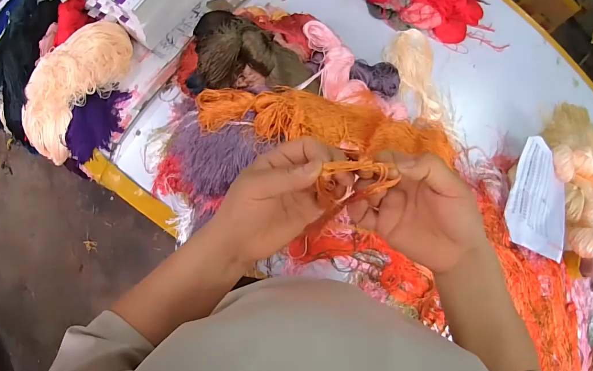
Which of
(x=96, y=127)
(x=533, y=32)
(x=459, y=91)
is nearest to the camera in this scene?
(x=96, y=127)

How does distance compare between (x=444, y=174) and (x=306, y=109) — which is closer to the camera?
(x=444, y=174)

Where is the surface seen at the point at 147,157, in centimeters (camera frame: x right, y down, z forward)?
(-32.4, -6.4, 71.7)

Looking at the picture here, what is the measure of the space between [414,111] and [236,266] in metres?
0.644

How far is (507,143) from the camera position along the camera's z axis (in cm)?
83.7

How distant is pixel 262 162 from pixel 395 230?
0.136 m

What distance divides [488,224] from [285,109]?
52.4cm

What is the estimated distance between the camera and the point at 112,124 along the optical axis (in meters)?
0.714

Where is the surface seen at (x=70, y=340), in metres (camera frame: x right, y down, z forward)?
(-0.220, 0.144, 0.263)

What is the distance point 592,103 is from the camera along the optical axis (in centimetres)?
93.0

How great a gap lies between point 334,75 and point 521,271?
639 mm

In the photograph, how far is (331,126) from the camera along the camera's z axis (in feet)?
2.037

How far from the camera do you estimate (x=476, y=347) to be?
0.283m

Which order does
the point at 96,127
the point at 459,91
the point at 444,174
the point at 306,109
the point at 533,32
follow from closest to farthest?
the point at 444,174, the point at 306,109, the point at 96,127, the point at 459,91, the point at 533,32

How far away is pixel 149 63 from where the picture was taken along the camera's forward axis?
0.749 m

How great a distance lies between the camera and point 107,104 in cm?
70.5

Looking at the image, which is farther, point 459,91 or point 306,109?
point 459,91

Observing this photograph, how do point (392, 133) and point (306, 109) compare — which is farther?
point (392, 133)

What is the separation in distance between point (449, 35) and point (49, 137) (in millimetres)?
1054

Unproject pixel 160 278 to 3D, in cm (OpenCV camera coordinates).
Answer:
(-12.9, 8.6, 30.7)

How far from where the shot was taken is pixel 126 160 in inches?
28.03

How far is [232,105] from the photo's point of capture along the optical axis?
0.621 m

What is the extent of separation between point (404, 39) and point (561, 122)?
578 millimetres
